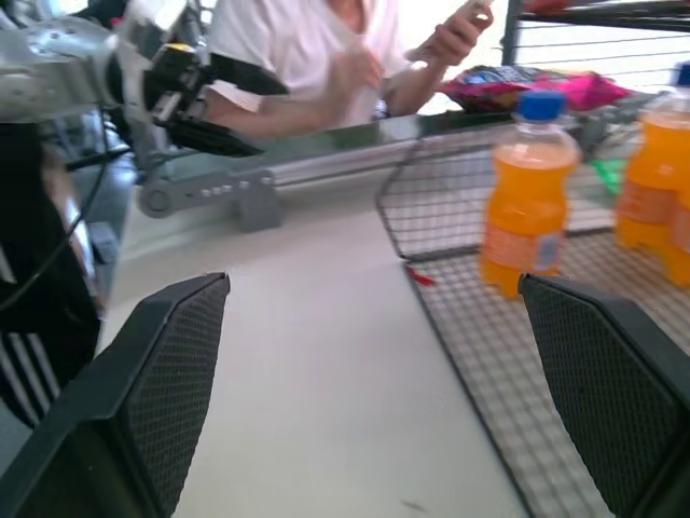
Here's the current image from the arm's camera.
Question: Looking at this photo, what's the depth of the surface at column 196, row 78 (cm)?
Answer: roughly 38.8 centimeters

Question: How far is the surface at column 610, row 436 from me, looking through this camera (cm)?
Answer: roughly 6.9 centimeters

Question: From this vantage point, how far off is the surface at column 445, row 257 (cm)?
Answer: roughly 41.4 centimeters

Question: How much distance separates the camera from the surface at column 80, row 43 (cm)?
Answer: roughly 37.7 centimeters

